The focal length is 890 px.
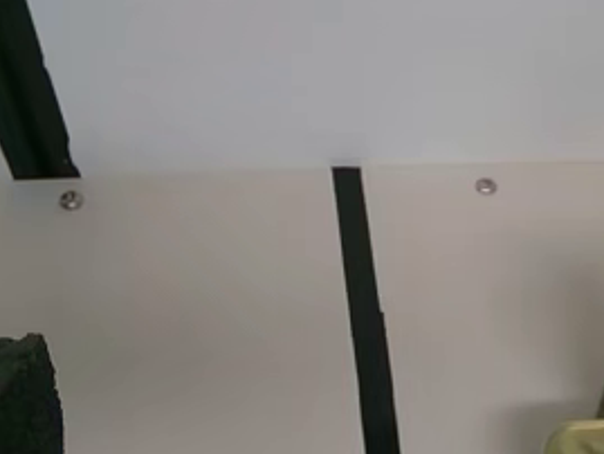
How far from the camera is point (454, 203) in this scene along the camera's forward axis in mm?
559

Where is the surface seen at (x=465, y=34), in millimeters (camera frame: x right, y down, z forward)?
(92, -107, 496)

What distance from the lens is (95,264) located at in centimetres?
53.0

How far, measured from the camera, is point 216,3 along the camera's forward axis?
474 millimetres

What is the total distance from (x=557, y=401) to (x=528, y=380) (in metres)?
0.02

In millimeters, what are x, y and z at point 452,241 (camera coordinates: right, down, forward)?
(93, 9, 541)

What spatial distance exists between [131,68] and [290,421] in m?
0.21

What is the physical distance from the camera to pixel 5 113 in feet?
1.74

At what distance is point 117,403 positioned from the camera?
0.47m

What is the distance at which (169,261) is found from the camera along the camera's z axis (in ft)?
1.74

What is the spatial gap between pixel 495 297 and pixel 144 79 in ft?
0.77

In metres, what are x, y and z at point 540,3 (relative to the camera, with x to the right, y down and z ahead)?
(0.130, -0.122, 0.479)

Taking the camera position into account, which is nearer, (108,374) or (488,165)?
(108,374)

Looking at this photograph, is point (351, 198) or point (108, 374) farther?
point (351, 198)

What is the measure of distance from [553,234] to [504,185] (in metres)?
0.05

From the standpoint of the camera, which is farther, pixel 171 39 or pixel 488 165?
pixel 488 165

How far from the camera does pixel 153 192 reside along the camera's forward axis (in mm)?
563

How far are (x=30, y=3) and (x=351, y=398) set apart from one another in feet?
0.85

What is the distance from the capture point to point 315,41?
49.6 cm

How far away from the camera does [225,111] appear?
534 mm

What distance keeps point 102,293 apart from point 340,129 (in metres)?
0.17
